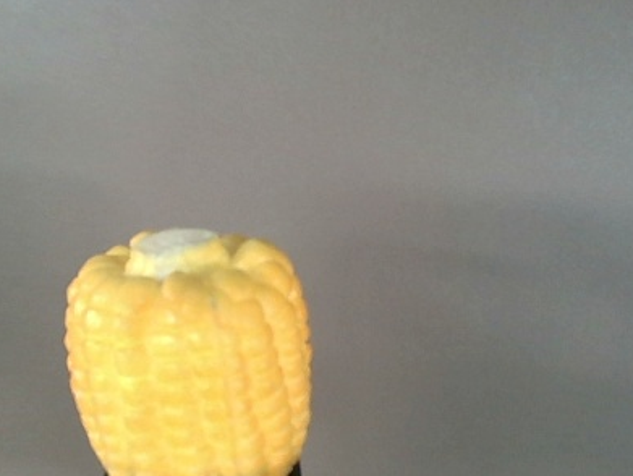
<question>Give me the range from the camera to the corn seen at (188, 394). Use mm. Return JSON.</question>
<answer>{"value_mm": 107}</answer>
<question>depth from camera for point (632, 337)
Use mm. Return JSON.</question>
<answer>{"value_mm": 318}</answer>
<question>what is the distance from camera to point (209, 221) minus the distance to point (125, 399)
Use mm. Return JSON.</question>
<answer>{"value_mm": 194}</answer>
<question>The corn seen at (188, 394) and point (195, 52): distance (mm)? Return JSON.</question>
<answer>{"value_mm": 211}</answer>
